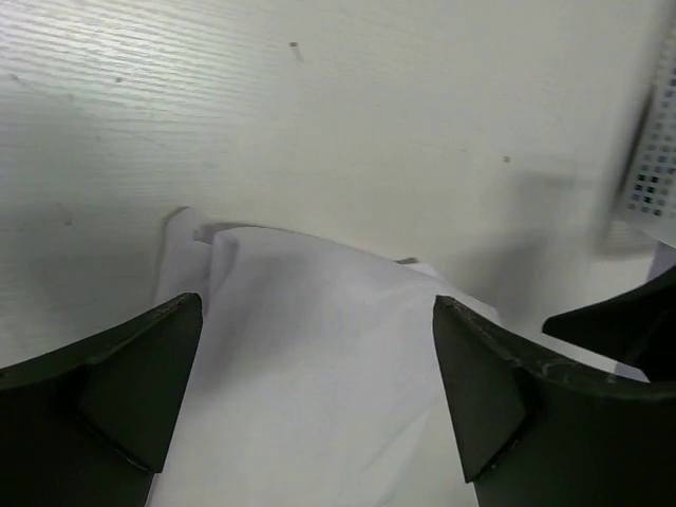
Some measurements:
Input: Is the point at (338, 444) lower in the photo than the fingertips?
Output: yes
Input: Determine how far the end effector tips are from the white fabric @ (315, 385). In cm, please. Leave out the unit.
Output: 16.9
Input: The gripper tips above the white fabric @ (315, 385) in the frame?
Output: yes
